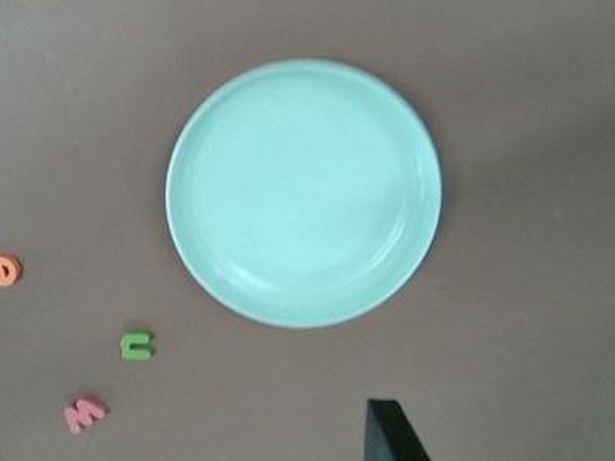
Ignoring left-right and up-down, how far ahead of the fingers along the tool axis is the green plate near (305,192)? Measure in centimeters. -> 31.4
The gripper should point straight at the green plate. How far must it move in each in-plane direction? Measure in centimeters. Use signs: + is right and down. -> (+7.2, -1.7)
